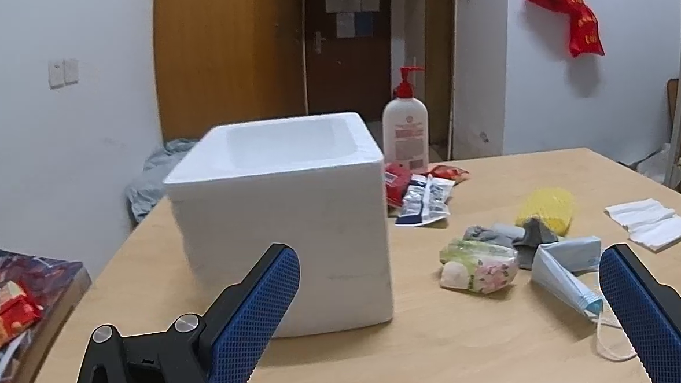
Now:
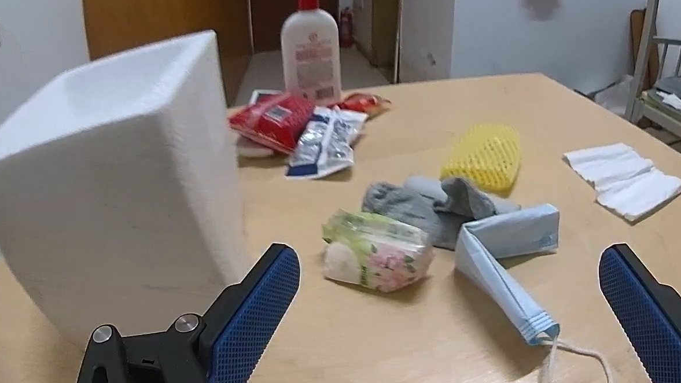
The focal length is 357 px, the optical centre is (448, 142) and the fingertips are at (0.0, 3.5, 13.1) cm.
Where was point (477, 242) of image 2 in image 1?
[549, 254]
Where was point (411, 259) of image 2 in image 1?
[506, 266]
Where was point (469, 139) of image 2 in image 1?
[534, 197]
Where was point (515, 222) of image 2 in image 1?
[572, 246]
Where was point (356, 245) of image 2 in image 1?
[467, 261]
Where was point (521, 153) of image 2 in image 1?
[573, 208]
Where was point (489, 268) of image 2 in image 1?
[557, 270]
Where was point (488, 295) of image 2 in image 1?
[555, 290]
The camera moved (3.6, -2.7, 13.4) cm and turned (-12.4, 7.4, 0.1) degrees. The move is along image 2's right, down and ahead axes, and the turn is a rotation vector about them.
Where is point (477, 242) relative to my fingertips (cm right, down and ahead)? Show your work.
Same point in image 1: (549, 254)
Lens distortion: too large to triangulate
Depth by eye ≈ 21.9 cm
Right of the camera ≈ 1.8 cm
Down from the camera ≈ 6.3 cm
Offset = (right, down, depth) − fingertips = (1.8, 6.3, 21.9) − (0.0, 3.5, 13.1) = (1.8, 2.8, 8.8) cm
If I closed now, would that point be between the fingertips? no
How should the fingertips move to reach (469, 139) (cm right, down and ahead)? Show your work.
Same point in image 1: (534, 197)
Lens distortion: too large to triangulate
Depth by eye ≈ 39.5 cm
Right of the camera = (x − centre x) × depth ÷ focal length = (469 − 448) × 39.5 ÷ 357 = 2.3 cm
Down from the camera = (y − centre y) × depth ÷ focal length = (139 − 142) × 39.5 ÷ 357 = -0.3 cm
Offset = (right, down, depth) − fingertips = (2.3, -0.3, 39.5) − (0.0, 3.5, 13.1) = (2.3, -3.8, 26.4) cm
If I closed now, would that point be between the fingertips? no
